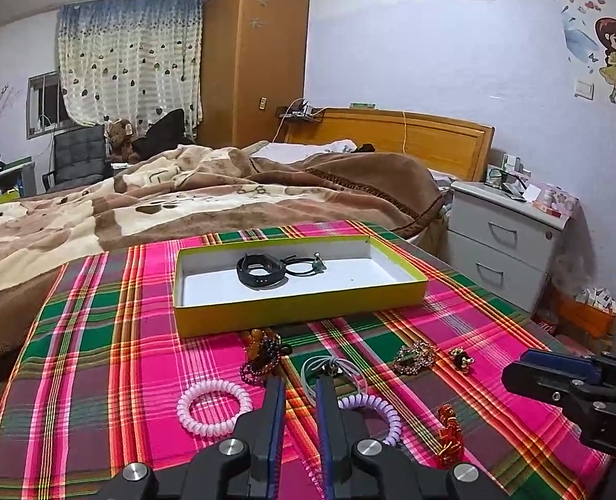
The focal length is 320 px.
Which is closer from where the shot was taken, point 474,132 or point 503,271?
point 503,271

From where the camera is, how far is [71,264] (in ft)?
1.34

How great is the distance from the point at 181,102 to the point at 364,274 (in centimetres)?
264.7

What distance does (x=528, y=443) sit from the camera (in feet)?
0.55

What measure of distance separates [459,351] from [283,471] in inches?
7.78

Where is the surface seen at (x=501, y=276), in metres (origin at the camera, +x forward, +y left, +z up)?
(0.880, -0.623, -0.060)

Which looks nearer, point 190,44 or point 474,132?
point 474,132

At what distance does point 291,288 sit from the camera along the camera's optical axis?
371 mm

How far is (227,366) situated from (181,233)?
53.7 cm

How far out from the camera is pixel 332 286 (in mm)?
383

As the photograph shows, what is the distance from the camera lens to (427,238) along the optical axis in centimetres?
98.5

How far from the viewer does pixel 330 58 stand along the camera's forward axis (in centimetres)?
191.3

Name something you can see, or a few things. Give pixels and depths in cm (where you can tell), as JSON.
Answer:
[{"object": "brown blanket", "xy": [154, 202], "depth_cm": 92.2}, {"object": "pink spiral tie", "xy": [190, 410]}, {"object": "yellow box", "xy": [302, 312], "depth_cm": 30.7}]

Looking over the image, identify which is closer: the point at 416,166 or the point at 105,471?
the point at 105,471

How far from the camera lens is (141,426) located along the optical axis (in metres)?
0.17

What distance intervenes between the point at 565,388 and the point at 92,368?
347 millimetres

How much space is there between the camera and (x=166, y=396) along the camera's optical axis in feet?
0.67

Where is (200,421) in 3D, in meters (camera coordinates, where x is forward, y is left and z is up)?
(0.189, 0.077, -0.119)
